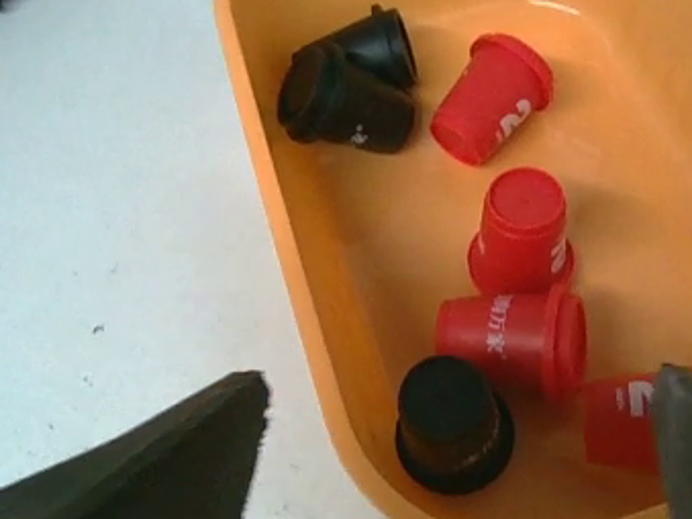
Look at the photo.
In the gripper's forward direction, the gap from the tips to the cup located at column 505, row 84 measures 16.3 cm.
To be in line with the cup located at column 505, row 84, the fingertips should slide 2.2 cm right.
